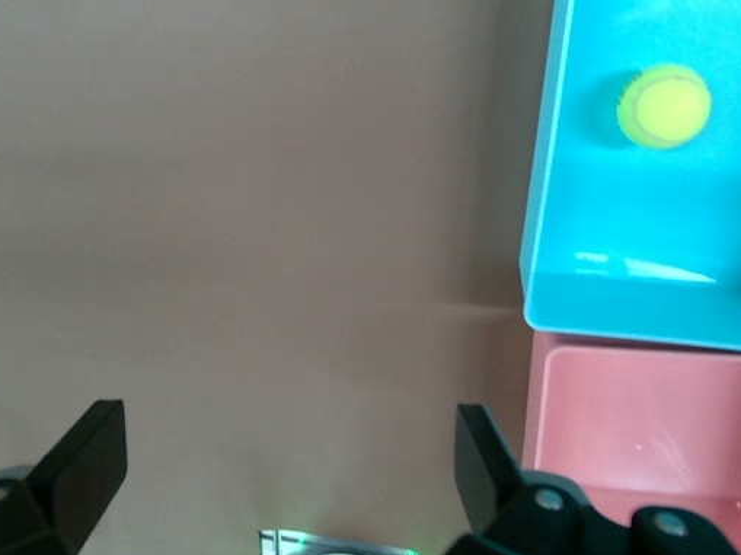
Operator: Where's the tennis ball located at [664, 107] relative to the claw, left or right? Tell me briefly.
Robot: Right, that's it.
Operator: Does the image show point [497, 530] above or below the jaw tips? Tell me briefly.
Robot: Point [497, 530] appears below the jaw tips in the image.
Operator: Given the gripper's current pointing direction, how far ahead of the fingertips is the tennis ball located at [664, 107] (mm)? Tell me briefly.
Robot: Looks like 275 millimeters.
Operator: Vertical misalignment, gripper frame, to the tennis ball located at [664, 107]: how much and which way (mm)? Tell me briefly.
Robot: 109 millimeters up.
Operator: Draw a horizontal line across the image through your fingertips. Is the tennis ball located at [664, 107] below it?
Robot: No.
